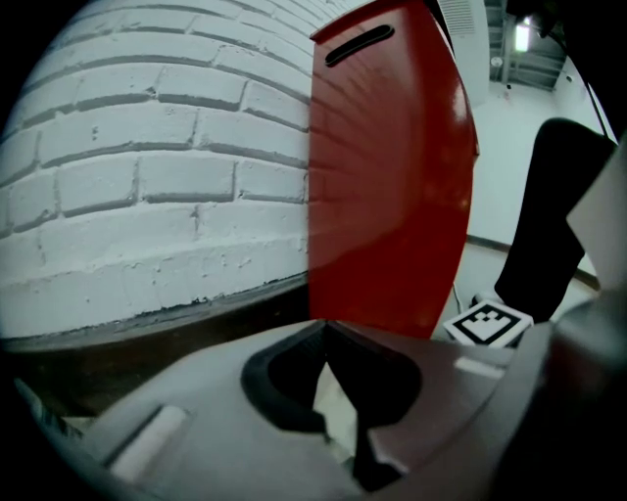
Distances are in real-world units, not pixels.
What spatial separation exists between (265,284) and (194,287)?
10.4 centimetres

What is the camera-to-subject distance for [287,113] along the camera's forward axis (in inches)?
7.51

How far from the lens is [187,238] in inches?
5.78

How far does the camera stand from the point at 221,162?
155mm

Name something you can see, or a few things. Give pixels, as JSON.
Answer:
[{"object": "white brick wall", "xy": [147, 176]}, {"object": "box", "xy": [392, 176]}]

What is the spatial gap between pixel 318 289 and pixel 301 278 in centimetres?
4.2

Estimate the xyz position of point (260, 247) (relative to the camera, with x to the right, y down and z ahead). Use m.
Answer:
(-0.090, -0.002, 0.214)

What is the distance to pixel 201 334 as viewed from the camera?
0.145 meters

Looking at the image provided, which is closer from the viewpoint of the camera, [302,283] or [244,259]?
[244,259]

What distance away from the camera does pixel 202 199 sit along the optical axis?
0.151 metres

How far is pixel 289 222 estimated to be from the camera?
24.7 cm

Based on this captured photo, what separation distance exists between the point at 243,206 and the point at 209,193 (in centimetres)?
5.0

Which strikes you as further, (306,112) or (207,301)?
(306,112)

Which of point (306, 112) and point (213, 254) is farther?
point (306, 112)

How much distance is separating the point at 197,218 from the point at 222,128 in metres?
0.124

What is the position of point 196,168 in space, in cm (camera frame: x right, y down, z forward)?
(-15.0, -9.8, 13.6)

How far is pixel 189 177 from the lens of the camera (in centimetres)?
13.4

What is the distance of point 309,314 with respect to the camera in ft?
0.910
